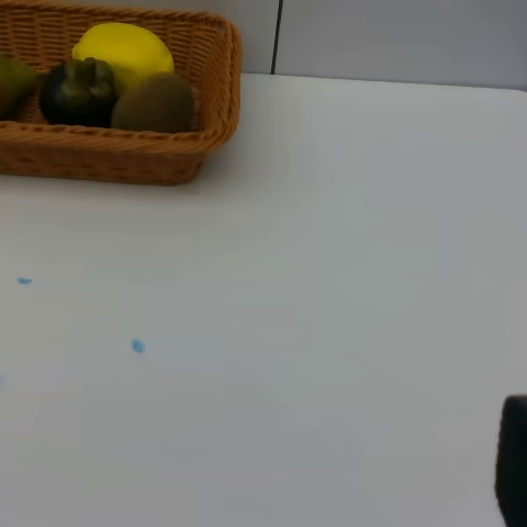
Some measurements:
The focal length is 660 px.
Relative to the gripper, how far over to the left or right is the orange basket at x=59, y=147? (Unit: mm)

130 left

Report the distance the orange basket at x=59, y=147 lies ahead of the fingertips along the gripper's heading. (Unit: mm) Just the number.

414

